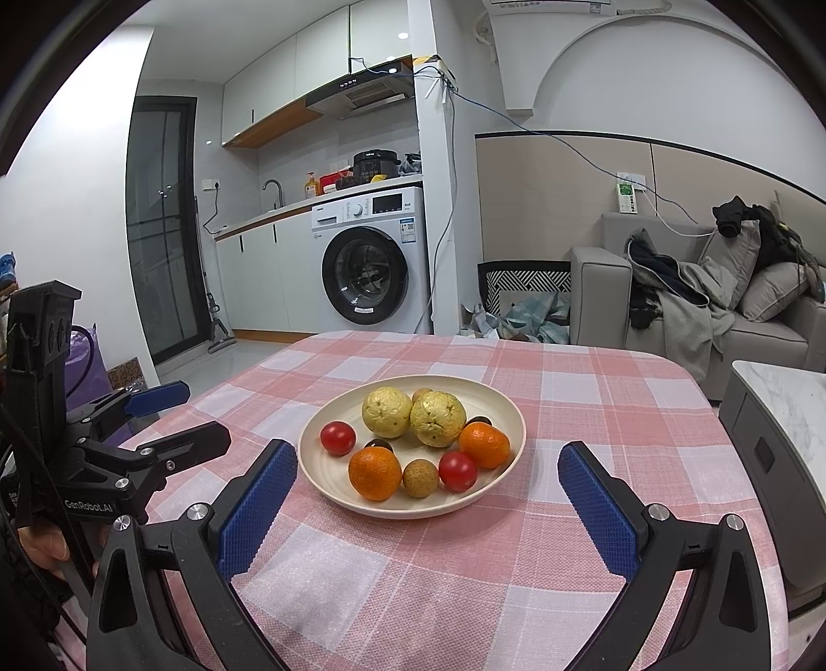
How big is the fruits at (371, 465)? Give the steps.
Real size ≈ 3.8 cm
Opposite edges: (359, 450), (394, 493)
Apparent size = √((394 - 359)² + (493 - 450)²) = 55 px
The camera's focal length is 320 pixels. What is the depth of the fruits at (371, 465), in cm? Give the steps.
Distance = focal length × real size / apparent size = 320 × 3.8 / 55 = 22.1 cm
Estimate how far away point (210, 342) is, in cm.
203.5
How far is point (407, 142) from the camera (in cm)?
165.4
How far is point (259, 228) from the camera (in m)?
1.705
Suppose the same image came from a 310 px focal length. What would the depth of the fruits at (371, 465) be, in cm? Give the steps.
Distance = focal length × real size / apparent size = 310 × 3.8 / 55 = 21.4 cm
